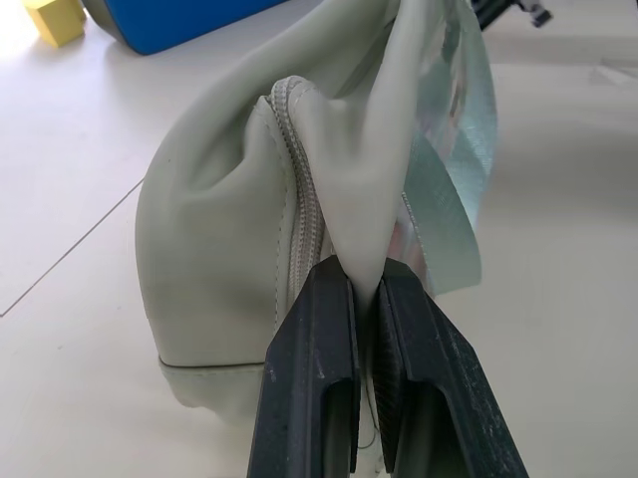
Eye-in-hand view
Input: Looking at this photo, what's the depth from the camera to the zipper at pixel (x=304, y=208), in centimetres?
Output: 9.7
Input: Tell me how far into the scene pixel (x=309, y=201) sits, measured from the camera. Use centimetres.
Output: 9.6
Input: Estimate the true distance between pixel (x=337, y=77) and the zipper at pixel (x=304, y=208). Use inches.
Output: 1.8
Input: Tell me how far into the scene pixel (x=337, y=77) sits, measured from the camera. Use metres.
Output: 0.115
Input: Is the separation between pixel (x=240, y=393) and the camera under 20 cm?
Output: Yes
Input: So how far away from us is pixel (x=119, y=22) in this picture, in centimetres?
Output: 44.2
